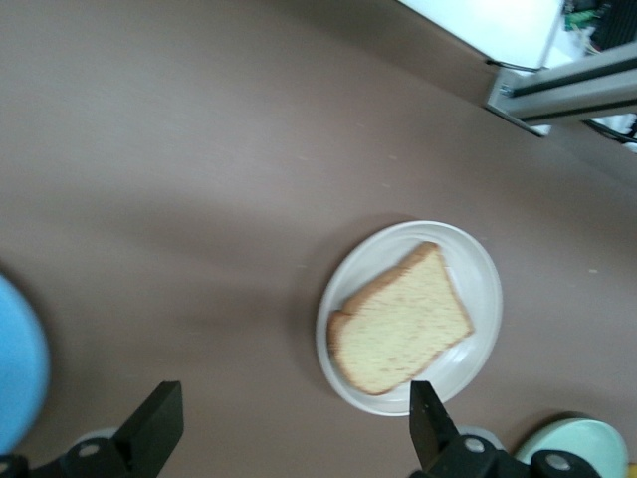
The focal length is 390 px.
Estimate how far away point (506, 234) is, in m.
0.424
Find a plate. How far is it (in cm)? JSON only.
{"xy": [381, 251], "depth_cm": 36.8}
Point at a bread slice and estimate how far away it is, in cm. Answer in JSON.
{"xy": [408, 316], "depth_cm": 37.1}
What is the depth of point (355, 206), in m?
0.364
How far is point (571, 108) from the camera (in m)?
0.333
